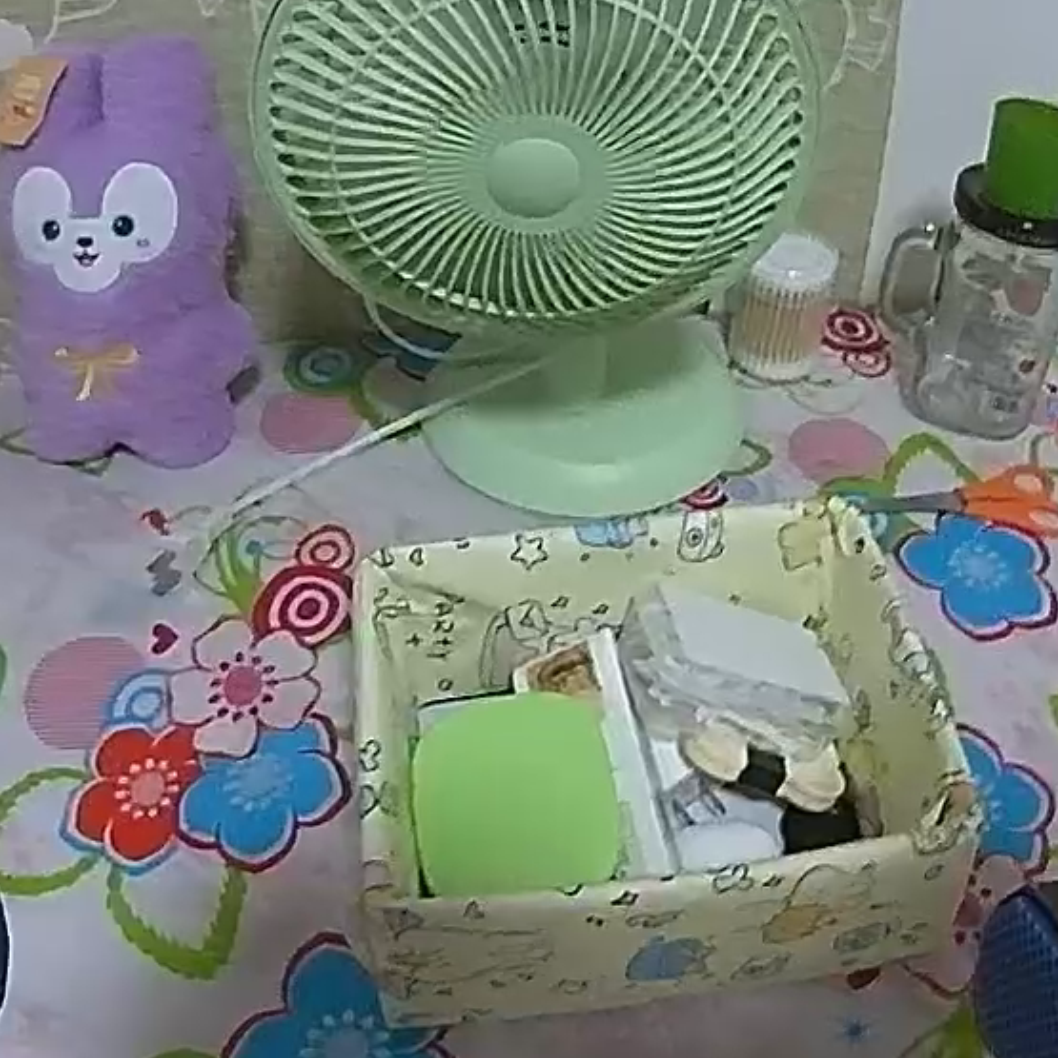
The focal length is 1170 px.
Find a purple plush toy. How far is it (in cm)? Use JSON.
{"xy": [117, 275], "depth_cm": 55.2}
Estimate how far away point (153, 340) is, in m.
0.572
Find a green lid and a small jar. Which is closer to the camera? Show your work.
Green lid: pixel (1036, 159), depth ≈ 50.7 cm
Small jar: pixel (790, 307), depth ≈ 62.5 cm
Depths: 50.7 < 62.5
Closer to the camera: green lid
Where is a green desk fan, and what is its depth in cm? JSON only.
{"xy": [542, 161], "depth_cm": 40.0}
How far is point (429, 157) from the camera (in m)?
0.408
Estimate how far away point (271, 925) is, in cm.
42.9
